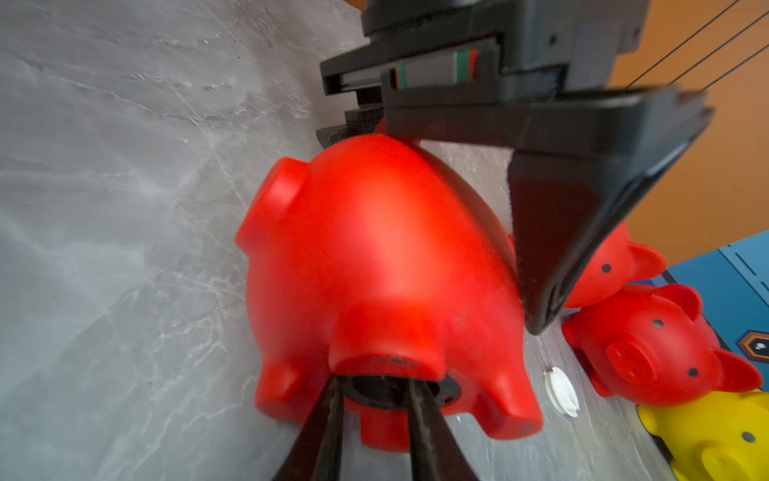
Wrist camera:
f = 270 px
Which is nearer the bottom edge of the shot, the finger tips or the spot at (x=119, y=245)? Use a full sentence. The finger tips are nearer the bottom of the shot than the spot at (x=119, y=245).
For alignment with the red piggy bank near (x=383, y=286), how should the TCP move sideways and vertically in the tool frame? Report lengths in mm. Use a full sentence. For the TCP to aim directly at the red piggy bank near (x=383, y=286), the required in-plane correction is 1 mm to the right and 42 mm up.
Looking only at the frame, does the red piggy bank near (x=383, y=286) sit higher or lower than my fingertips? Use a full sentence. The red piggy bank near (x=383, y=286) is higher in the frame.
